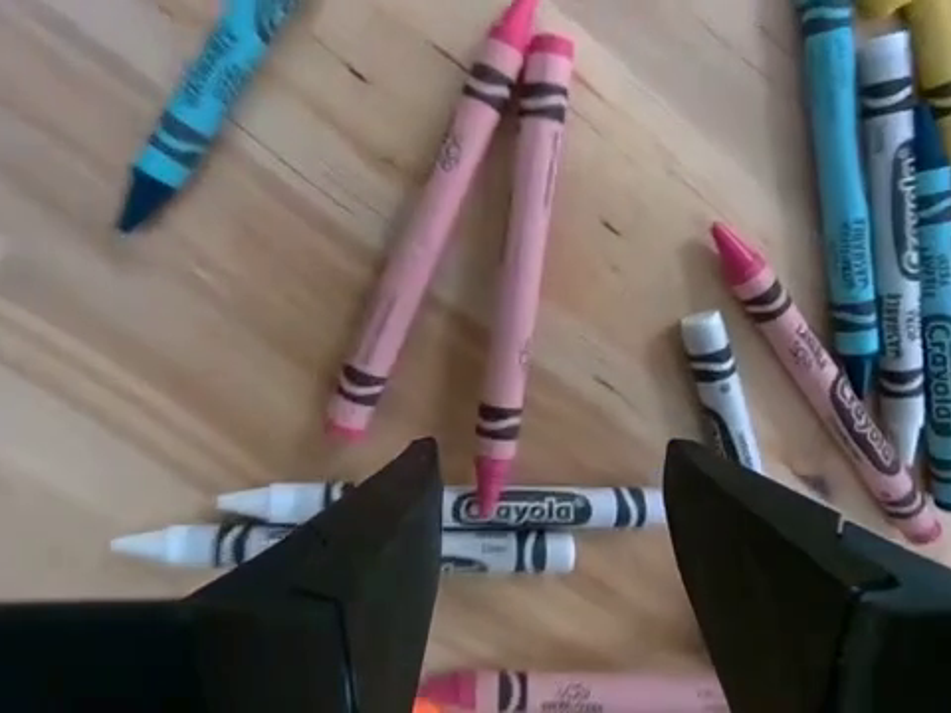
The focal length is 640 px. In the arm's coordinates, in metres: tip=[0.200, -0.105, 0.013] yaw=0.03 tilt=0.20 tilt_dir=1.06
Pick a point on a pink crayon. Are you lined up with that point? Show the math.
Pink crayon: pixel (771, 307)
Going straight down, the gripper lands at: (539, 417)
Offset right in the picture ~ 0.049 m
Offset up in the picture ~ 0.024 m
Picture right, in the arm's axes = (cos(yaw), sin(yaw)) = (cos(0.03), sin(0.03)) = (1.000, 0.030)
Picture up, in the arm's axes = (-sin(yaw), cos(yaw)) = (-0.030, 1.000)
Move = offset right * picture right + offset up * picture up = 0.049 * (1.000, 0.030) + 0.024 * (-0.030, 1.000) = (0.048, 0.025) m
Target = tip + move = (0.200, -0.105) + (0.048, 0.025) = (0.248, -0.080) m
Distance to move = sqrt(0.048**2 + 0.025**2) = 0.054 m
Lined up (within 0.02 m)? 0.054 >= 0.02, so no
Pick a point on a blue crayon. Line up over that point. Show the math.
Blue crayon: pixel (216, 78)
Going straight down, the gripper lands at: (539, 417)
Offset right in the picture ~ -0.059 m
Offset up in the picture ~ 0.065 m
Picture right, in the arm's axes = (cos(yaw), sin(yaw)) = (cos(0.03), sin(0.03)) = (1.000, 0.030)
Picture up, in the arm's axes = (-sin(yaw), cos(yaw)) = (-0.030, 1.000)
Move = offset right * picture right + offset up * picture up = -0.059 * (1.000, 0.030) + 0.065 * (-0.030, 1.000) = (-0.061, 0.063) m
Target = tip + move = (0.200, -0.105) + (-0.061, 0.063) = (0.139, -0.042) m
Distance to move = sqrt((-0.061)**2 + 0.063**2) = 0.088 m
Lined up to begin with (within 0.02 m)? 0.088 >= 0.02, so no
